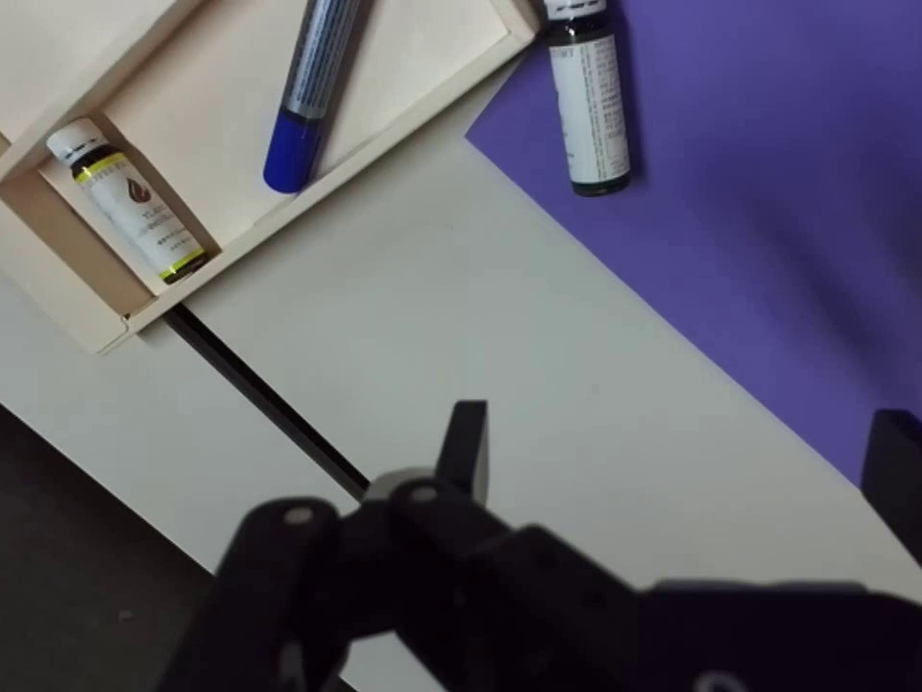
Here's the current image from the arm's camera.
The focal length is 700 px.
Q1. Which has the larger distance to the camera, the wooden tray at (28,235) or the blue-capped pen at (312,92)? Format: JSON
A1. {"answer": "wooden tray"}

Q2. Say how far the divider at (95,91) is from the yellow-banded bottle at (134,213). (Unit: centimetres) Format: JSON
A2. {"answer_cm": 5.4}

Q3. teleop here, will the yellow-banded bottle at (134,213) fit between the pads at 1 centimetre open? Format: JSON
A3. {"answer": false}

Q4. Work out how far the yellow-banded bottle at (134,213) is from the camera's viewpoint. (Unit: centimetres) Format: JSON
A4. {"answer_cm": 32.9}

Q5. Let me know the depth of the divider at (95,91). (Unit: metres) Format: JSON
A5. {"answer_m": 0.310}

